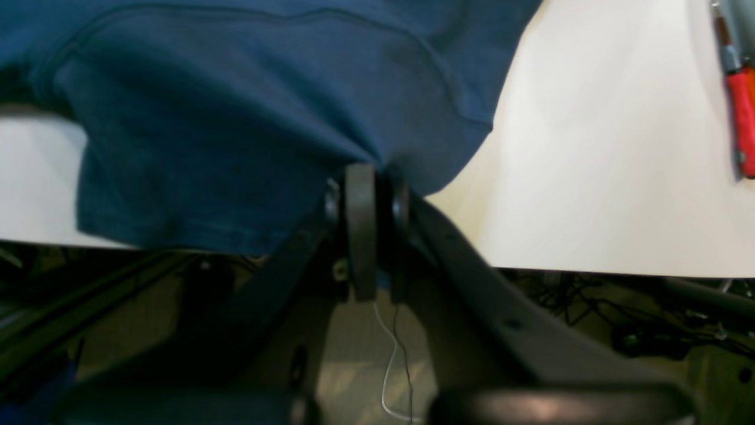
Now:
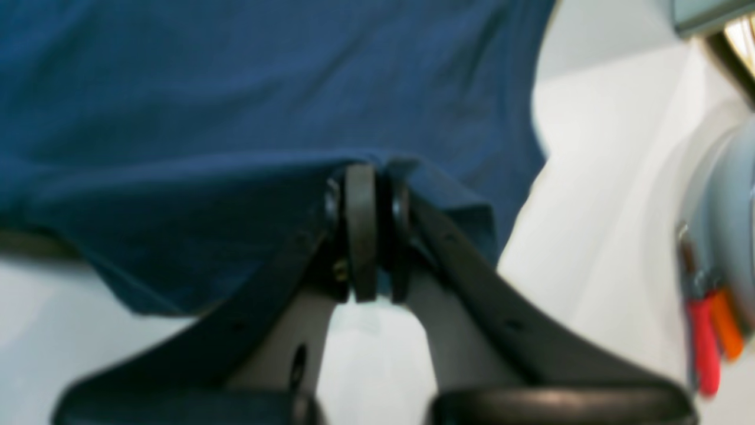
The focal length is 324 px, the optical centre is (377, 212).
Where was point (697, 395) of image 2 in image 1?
[741, 184]
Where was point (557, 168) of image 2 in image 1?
out of view
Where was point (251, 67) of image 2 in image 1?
out of view
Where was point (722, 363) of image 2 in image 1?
out of view
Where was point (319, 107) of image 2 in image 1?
out of view
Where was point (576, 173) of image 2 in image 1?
out of view
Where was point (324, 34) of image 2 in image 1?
out of view
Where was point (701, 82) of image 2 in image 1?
out of view
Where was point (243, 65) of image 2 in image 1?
out of view
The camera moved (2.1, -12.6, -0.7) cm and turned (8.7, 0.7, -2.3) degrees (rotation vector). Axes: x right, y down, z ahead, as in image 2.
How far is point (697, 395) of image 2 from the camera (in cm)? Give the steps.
Match in image 1: (741, 184)
Lens distortion: too large to triangulate
Depth by eye ≈ 25.9 cm
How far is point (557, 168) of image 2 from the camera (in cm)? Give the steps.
Match in image 1: out of view, so can't triangulate
Depth by eye ≈ 23.4 cm
